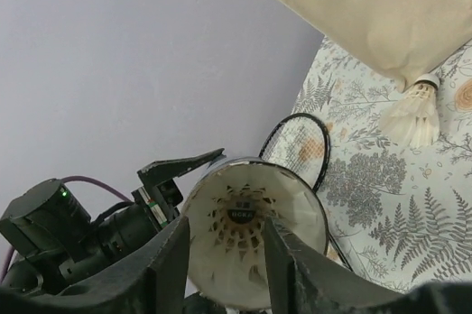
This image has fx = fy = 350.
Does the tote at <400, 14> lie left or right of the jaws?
Pretty sure it's right.
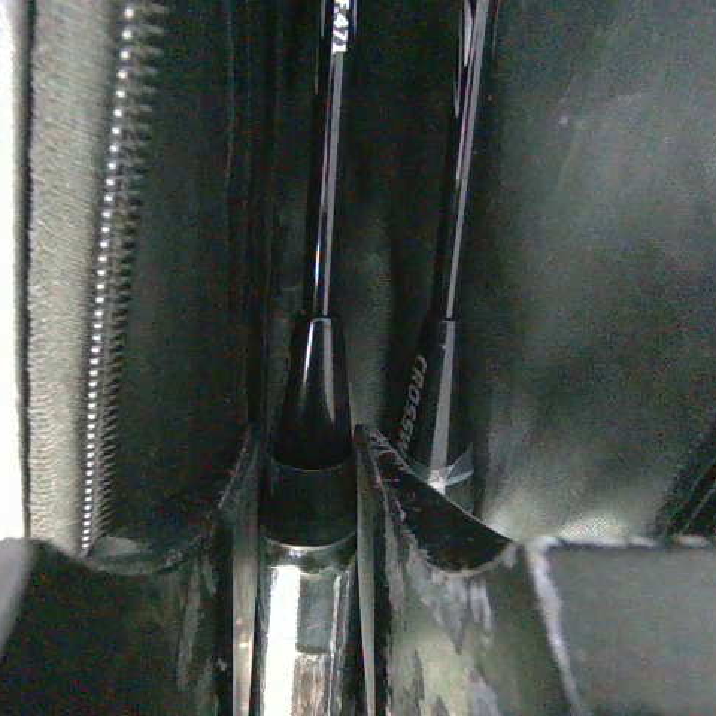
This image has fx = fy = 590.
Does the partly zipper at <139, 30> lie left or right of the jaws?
Pretty sure it's left.
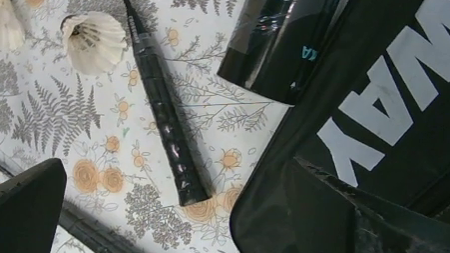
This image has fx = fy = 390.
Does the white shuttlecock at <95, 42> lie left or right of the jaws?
Pretty sure it's left.
